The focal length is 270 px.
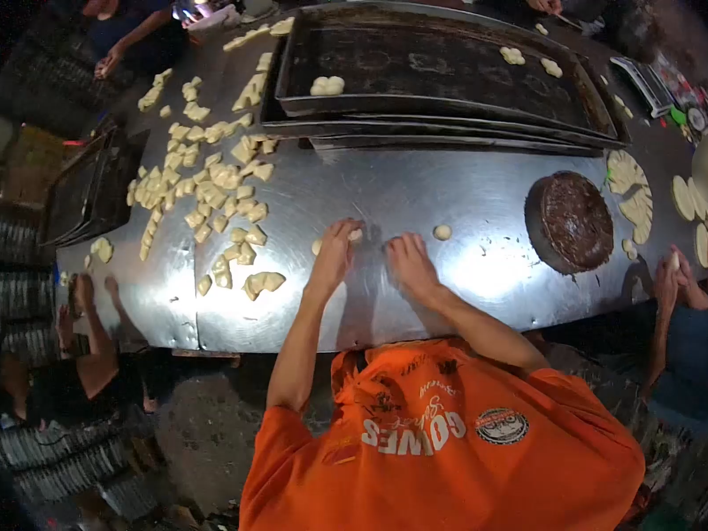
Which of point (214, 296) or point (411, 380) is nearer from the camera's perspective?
point (411, 380)

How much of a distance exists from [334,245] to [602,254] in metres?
0.634

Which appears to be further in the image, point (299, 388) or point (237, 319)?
point (237, 319)

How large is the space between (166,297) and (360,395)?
59.6cm

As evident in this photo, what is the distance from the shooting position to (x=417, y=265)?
495mm

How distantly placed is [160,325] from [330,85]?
2.406 feet

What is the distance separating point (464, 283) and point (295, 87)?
54.2cm

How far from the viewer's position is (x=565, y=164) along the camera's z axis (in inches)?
20.76

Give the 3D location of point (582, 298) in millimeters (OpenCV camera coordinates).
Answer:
(573, 81, 501)

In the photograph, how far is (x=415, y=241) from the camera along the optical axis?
1.696 ft

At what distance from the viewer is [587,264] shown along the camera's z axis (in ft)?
1.505

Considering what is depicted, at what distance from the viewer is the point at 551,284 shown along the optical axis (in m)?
0.513

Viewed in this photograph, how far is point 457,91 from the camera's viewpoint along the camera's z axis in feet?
1.547

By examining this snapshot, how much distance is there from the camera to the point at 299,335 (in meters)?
0.428

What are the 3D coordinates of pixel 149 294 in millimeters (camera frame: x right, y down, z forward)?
(-588, 79, 617)

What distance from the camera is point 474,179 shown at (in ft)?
1.847

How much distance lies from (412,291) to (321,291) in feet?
0.580

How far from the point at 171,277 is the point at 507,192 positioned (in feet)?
2.899

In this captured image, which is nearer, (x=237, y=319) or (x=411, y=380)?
(x=411, y=380)

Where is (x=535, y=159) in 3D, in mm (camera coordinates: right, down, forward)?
(460, -277, 546)

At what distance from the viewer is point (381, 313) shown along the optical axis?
1.809 feet
